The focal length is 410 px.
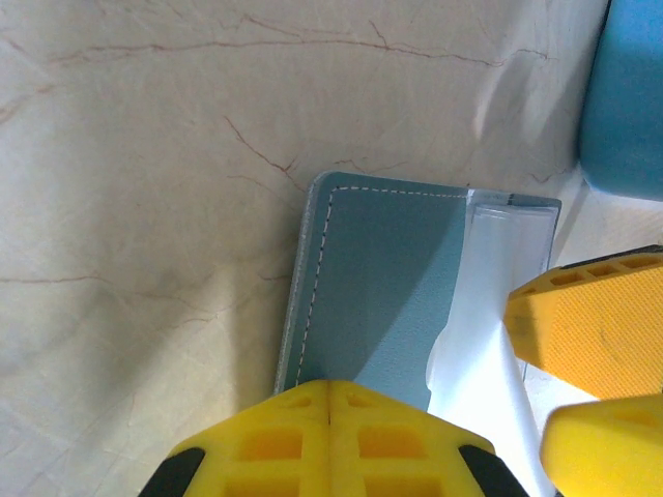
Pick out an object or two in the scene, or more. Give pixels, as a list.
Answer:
- clear inner sleeve (489, 342)

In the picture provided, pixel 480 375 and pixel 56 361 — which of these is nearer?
pixel 56 361

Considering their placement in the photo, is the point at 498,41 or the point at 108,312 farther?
the point at 498,41

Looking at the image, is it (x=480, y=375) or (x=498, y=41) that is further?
(x=480, y=375)

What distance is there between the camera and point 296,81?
0.078m

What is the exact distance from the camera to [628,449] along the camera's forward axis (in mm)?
67

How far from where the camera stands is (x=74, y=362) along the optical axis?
6.2 centimetres

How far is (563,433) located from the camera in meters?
0.076

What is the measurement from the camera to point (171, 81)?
0.204 ft

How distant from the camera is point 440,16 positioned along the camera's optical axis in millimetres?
104

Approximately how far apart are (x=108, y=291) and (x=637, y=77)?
0.215 m

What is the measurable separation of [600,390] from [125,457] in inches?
5.58

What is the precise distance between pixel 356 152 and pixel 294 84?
0.023 meters

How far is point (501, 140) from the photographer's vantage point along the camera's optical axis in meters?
0.143

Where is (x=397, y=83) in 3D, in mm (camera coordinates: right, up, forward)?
(17, 40, 98)

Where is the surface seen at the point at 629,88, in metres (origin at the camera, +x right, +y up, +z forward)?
(0.131, 0.070, 0.174)

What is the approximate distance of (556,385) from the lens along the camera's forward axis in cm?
29.0

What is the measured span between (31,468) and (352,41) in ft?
0.312
